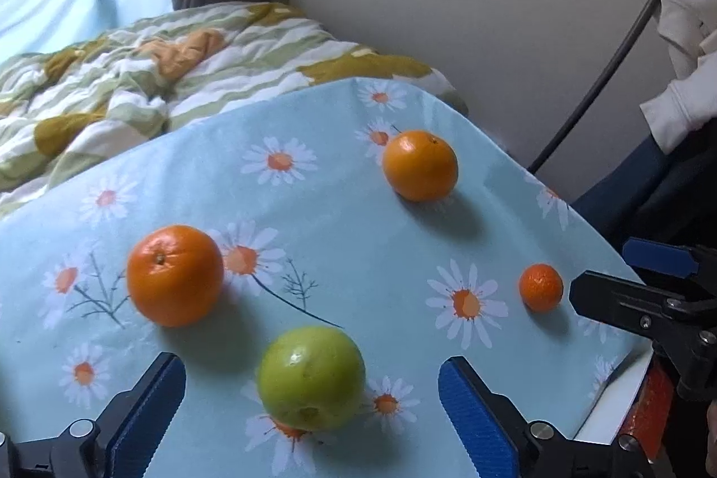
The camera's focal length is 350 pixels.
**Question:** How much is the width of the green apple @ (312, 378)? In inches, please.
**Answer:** 2.0 inches, roughly.

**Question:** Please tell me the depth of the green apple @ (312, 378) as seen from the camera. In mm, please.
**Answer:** The camera is 142 millimeters from the green apple @ (312, 378).

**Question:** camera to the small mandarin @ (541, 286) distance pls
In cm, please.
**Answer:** Close to 20.3 centimeters.

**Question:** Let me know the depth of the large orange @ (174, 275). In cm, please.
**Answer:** It's about 16.6 centimeters away.

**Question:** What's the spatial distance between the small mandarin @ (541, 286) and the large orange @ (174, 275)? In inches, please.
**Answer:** It comes to 9.1 inches.

